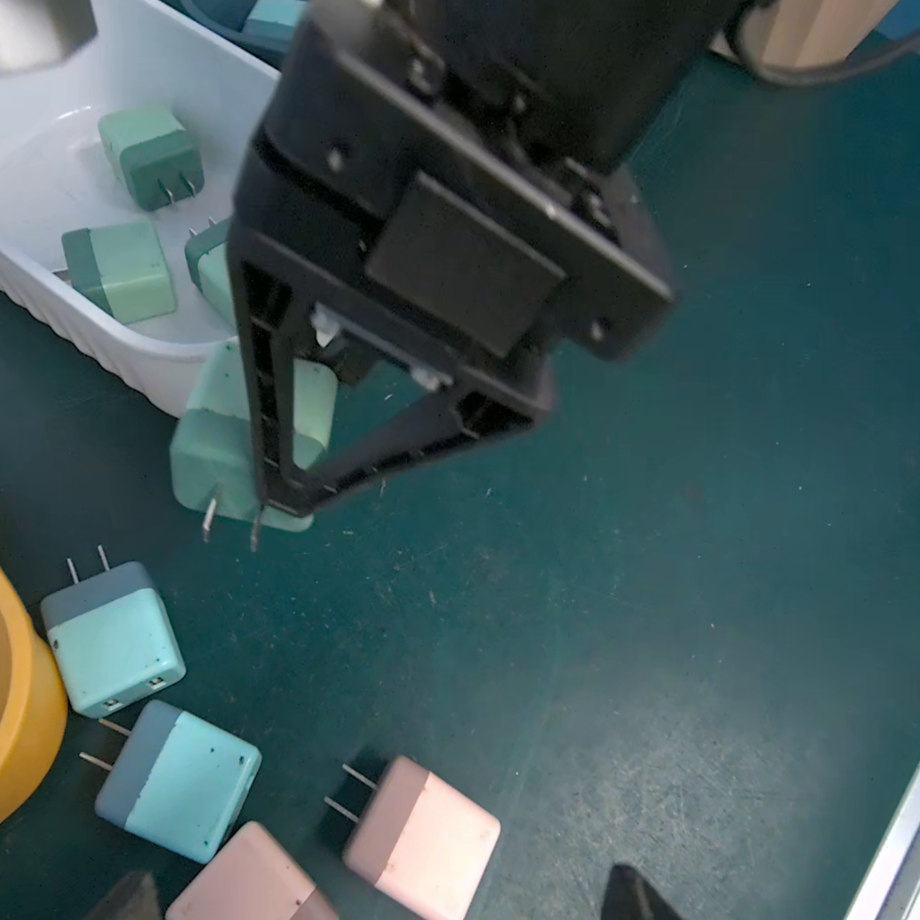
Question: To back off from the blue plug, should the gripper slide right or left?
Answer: right

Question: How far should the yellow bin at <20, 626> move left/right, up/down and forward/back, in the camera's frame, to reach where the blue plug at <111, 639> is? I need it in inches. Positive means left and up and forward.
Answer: [-0.4, -0.4, 1.6]

